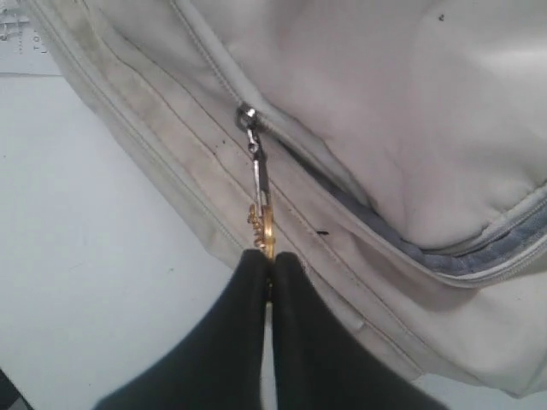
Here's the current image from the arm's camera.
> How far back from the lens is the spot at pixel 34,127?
31.3 cm.
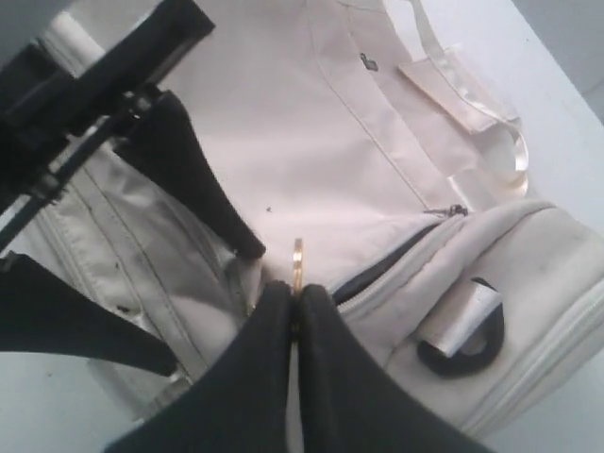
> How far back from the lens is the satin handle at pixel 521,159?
48.5 cm.
